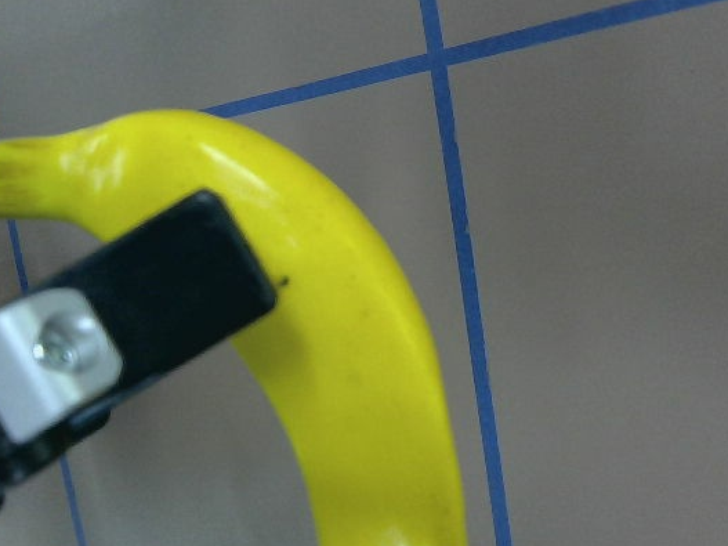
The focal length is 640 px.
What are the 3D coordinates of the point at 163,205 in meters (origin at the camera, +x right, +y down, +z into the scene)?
(-0.039, -0.013, 0.123)

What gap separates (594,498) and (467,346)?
11.7 centimetres

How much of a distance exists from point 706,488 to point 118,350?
14.34 inches

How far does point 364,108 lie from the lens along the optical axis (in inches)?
15.77

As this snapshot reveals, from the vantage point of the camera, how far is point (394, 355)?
119 millimetres

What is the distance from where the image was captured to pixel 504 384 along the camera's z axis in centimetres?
40.2

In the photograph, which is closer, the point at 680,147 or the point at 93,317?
the point at 93,317

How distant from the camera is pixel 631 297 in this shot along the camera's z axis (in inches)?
14.28

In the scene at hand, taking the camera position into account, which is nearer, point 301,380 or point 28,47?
point 301,380

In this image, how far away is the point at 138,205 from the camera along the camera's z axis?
0.409 ft

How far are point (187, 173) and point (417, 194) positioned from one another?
0.940ft

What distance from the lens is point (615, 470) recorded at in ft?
1.269

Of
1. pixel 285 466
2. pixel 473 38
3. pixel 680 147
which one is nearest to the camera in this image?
pixel 680 147

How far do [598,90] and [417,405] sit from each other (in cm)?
28.4

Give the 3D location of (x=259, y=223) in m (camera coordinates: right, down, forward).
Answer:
(-0.020, -0.010, 0.121)

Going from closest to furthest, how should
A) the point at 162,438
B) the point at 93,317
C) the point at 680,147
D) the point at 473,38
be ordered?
1. the point at 93,317
2. the point at 680,147
3. the point at 473,38
4. the point at 162,438

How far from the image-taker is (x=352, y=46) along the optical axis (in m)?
0.395

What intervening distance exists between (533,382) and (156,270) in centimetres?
32.2

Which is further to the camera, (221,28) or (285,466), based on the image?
(285,466)

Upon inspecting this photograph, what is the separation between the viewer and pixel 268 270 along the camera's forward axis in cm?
12.0

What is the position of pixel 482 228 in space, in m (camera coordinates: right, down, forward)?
(0.072, -0.027, 0.387)

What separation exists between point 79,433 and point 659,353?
325 mm

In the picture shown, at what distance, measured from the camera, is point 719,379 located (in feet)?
1.163
